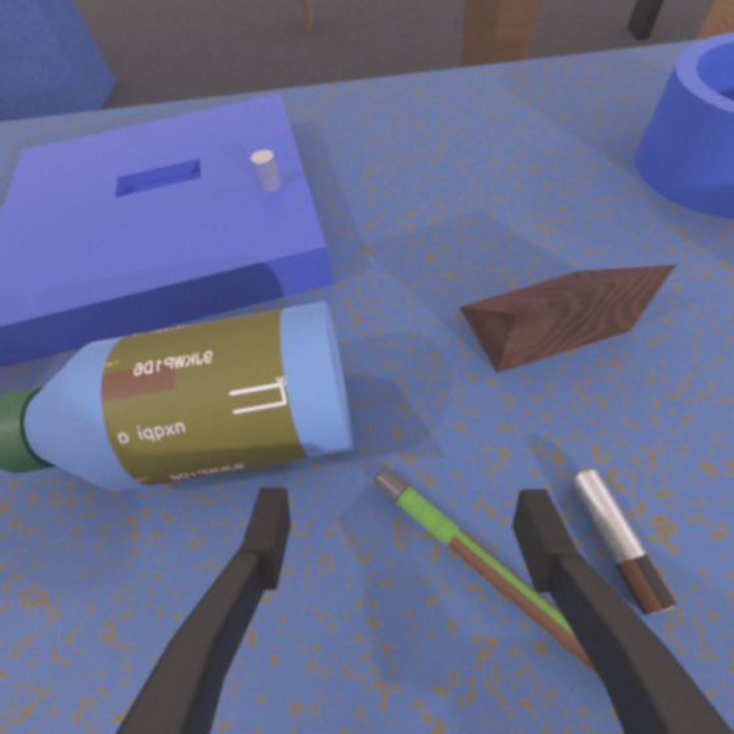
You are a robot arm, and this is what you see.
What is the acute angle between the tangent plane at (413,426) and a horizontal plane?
about 0°
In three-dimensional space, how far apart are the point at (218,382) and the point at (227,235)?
about 4.3in
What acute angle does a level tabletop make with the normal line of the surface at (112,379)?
about 81°
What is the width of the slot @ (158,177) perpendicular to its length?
about 0.8in
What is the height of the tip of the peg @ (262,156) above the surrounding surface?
about 0.6in
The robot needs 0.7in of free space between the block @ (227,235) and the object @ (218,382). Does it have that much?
yes
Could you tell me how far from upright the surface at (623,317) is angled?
about 0°
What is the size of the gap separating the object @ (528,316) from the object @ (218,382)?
about 2.5in
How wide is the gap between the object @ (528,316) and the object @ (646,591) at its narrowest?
about 2.0in
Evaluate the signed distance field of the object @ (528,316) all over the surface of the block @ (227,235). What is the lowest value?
about 2.5in
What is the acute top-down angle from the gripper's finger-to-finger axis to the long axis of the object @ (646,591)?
about 74°
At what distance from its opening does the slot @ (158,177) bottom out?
about 0.3in
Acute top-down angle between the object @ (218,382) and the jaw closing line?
about 9°
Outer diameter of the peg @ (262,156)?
about 0.4in
